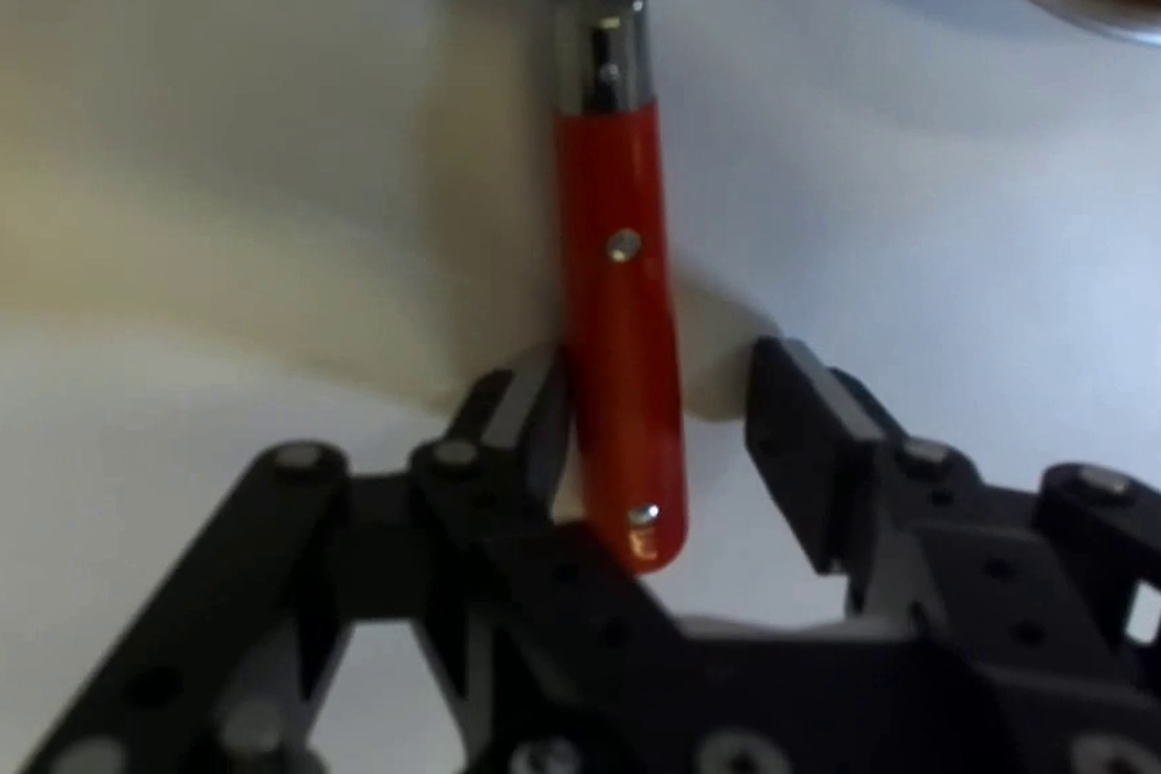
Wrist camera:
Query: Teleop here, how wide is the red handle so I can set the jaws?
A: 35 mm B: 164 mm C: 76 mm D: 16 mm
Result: D
